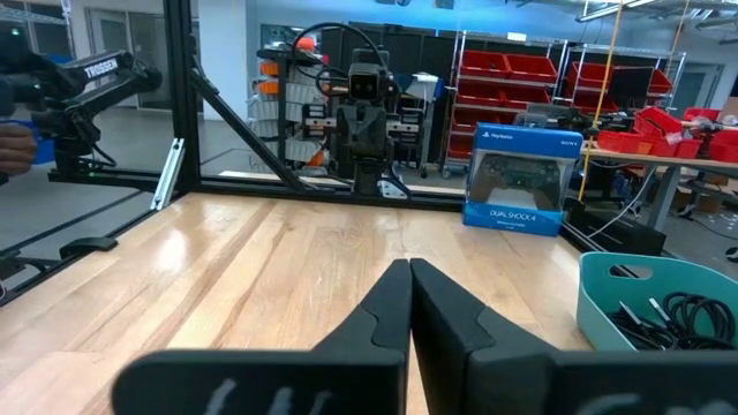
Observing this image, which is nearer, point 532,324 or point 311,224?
point 532,324

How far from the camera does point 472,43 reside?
3755mm

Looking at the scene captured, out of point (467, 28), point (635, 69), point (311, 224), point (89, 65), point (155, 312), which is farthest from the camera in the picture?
point (467, 28)

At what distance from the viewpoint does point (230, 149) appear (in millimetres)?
4243

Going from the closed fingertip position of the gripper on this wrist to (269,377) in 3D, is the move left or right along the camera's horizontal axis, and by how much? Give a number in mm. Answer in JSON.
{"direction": "left", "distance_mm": 20}

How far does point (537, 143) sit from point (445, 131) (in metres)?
3.280

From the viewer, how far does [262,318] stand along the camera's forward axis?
38.3cm

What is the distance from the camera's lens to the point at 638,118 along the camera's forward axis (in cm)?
235.7

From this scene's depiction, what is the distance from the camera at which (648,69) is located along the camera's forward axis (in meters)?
3.215

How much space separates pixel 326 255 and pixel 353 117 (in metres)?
0.202

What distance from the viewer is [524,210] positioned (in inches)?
25.83

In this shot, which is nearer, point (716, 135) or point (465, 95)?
point (716, 135)

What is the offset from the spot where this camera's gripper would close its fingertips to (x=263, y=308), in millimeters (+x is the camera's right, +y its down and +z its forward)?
(-124, 86, 288)

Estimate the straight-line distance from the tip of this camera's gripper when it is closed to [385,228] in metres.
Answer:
0.528

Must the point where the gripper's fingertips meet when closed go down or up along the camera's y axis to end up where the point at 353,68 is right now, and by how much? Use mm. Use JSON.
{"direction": "up", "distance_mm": 230}

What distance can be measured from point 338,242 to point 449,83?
11.429 feet

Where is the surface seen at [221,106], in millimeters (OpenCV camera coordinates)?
(-272, -190, 687)

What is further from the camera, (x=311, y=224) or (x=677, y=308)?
(x=311, y=224)

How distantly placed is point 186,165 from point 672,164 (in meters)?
2.629

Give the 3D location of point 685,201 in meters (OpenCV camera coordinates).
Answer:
(2.962, -0.081, 3.475)

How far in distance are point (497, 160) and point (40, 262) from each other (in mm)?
658

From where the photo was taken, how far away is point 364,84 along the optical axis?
0.556m

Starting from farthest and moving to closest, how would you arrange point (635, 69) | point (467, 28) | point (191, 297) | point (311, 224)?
point (467, 28) > point (635, 69) > point (311, 224) > point (191, 297)

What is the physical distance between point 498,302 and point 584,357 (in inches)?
17.49

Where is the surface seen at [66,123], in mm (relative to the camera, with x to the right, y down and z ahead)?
(-565, -160, 689)

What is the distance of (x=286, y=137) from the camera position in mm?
2546

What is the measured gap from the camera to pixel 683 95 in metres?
4.568
